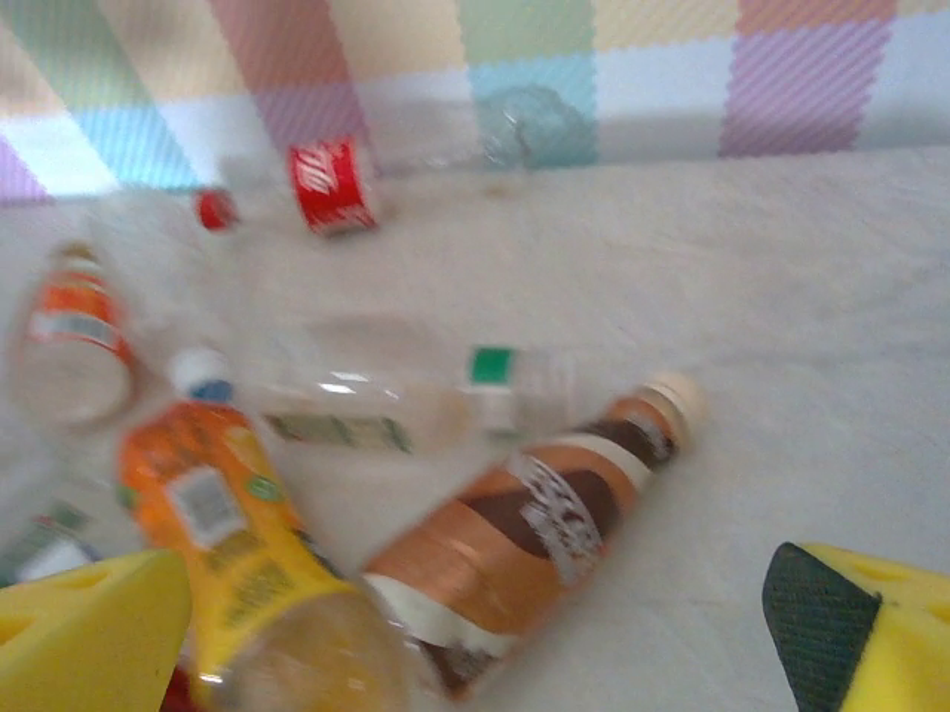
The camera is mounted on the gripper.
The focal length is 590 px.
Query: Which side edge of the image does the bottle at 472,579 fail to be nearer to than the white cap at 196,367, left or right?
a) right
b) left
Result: b
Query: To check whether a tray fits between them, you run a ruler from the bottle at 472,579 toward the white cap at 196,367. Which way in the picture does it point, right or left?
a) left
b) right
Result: a
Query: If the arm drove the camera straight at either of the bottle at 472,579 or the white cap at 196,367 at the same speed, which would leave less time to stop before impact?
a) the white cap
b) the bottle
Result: b
